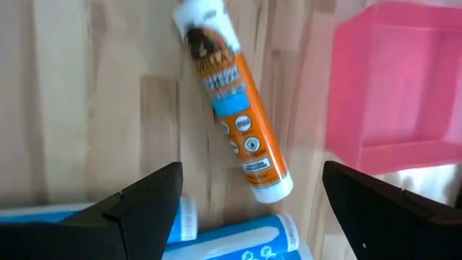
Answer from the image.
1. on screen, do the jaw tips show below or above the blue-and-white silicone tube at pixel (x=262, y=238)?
above
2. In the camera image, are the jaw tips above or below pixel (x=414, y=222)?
above
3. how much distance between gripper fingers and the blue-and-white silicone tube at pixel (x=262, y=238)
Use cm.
18.7
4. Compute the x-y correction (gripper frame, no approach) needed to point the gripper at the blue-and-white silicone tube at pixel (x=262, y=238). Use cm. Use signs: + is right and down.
(2.1, 15.2)
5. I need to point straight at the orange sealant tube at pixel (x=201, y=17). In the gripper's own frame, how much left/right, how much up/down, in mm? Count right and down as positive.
(-40, -76)
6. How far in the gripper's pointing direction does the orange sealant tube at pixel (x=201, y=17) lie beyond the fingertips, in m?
0.129
